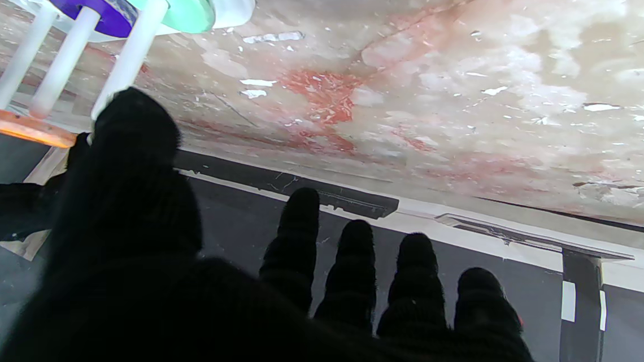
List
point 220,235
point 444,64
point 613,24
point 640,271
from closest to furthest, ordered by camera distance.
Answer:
1. point 613,24
2. point 444,64
3. point 640,271
4. point 220,235

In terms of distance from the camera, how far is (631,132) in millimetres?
203

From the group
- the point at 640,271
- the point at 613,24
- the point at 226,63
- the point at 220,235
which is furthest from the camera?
the point at 220,235

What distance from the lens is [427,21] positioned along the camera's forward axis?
0.514ft

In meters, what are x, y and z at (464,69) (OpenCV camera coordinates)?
(0.088, -0.069, 0.187)

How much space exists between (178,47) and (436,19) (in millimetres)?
209

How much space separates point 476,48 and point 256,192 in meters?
0.563

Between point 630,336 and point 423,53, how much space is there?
0.546m

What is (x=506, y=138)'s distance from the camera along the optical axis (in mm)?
256

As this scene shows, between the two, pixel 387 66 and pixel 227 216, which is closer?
pixel 387 66

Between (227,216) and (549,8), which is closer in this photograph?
(549,8)

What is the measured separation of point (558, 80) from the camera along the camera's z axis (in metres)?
0.173

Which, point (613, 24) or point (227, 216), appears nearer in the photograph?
point (613, 24)

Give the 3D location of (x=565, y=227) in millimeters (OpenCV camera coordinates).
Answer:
(341, 66, 427)

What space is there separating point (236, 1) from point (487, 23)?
134 millimetres

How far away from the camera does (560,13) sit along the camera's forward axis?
5.15 inches

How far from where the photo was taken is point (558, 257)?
0.491 meters

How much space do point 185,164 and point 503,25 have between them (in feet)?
2.222

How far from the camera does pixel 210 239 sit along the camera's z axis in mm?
663

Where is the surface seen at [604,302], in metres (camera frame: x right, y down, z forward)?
(0.423, 0.183, 0.455)

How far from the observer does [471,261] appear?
0.520 meters

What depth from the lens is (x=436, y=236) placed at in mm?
547

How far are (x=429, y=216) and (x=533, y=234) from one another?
158mm
